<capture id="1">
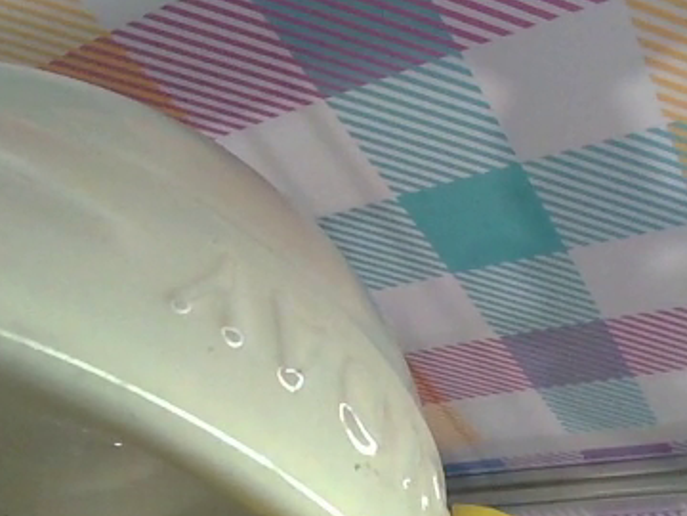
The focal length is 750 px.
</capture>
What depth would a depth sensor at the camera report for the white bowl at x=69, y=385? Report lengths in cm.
5.6 cm from the camera.
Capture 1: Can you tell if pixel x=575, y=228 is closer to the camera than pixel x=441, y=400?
Yes
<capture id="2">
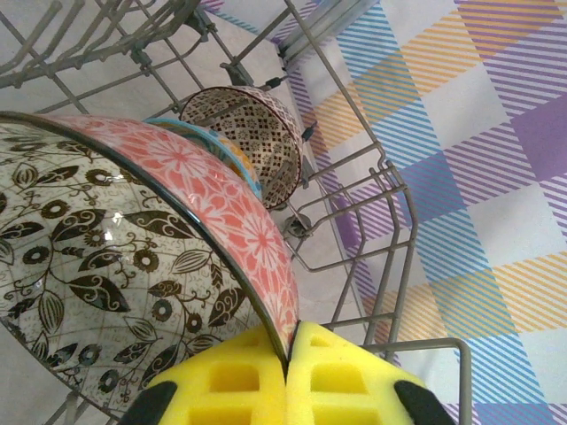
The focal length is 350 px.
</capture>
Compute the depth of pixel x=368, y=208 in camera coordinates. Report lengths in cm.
It's roughly 57.8 cm from the lens.
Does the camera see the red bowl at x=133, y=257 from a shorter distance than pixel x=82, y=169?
No
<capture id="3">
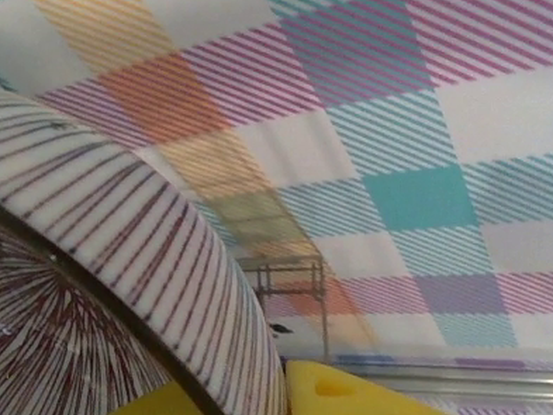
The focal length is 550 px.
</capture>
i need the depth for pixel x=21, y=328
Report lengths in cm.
About 12.0 cm.
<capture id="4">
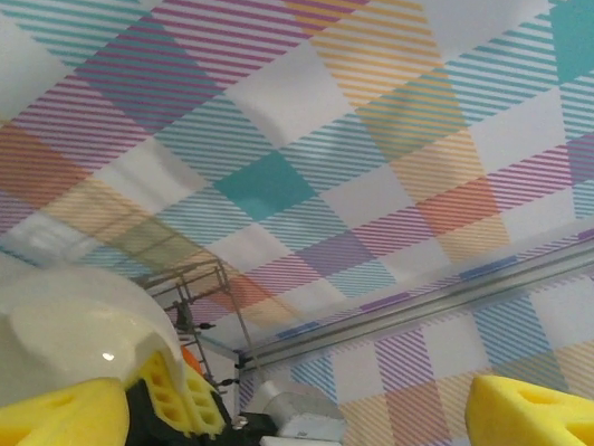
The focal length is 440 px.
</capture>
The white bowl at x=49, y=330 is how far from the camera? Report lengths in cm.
Its depth is about 24.7 cm.
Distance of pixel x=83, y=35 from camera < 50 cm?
Yes
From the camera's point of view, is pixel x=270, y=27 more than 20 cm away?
Yes
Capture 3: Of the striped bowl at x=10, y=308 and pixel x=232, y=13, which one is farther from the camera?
The farther one is pixel x=232, y=13.
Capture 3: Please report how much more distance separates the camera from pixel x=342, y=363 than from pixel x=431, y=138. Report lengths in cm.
Just about 41.9 cm.
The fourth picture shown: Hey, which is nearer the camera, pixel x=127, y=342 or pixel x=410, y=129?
The nearer one is pixel x=127, y=342.
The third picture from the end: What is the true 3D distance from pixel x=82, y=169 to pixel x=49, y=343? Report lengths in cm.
6.9 cm or so.
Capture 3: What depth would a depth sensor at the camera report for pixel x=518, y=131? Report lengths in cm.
Around 41.9 cm.
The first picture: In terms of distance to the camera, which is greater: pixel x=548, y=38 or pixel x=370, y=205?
It's pixel x=370, y=205.
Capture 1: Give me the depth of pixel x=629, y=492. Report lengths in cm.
That's 72.0 cm.
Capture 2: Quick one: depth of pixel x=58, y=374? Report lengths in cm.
Looks like 13.2 cm.
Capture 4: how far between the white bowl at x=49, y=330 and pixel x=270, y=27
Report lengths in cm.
Roughly 26.8 cm in a straight line.
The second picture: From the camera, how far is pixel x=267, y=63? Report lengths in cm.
Pixel x=267, y=63 sits about 56.4 cm away.
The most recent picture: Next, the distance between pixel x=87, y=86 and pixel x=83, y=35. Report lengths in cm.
Estimated: 4.8 cm.
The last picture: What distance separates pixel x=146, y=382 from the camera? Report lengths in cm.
Roughly 22.2 cm from the viewpoint.
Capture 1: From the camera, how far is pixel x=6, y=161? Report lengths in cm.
It's about 6.7 cm away.
